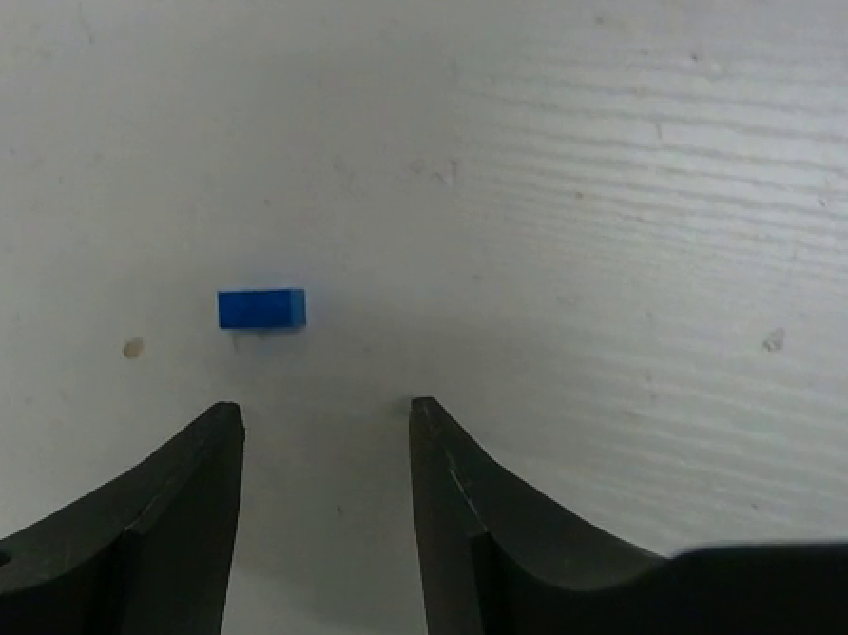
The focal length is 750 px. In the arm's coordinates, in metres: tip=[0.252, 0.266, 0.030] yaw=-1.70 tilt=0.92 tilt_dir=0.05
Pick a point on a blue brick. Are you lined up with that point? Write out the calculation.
Blue brick: at (274, 308)
Going straight down, the gripper lands at: (336, 412)
Offset right in the picture ≈ -0.011 m
Offset up in the picture ≈ 0.022 m
Picture right, in the arm's axes = (cos(yaw), sin(yaw)) = (cos(-1.70), sin(-1.70)) = (-0.129, -0.992)
Picture up, in the arm's axes = (-sin(yaw), cos(yaw)) = (0.992, -0.129)
Move = offset right × picture right + offset up × picture up = -0.011 × (-0.129, -0.992) + 0.022 × (0.992, -0.129) = (0.023, 0.008) m
Goal = tip + move = (0.252, 0.266) + (0.023, 0.008) = (0.275, 0.274) m
Length of the move = √(0.023² + 0.008²) = 0.024 m
Lined up (within 0.02 m)? 0.024 ≥ 0.02, so no
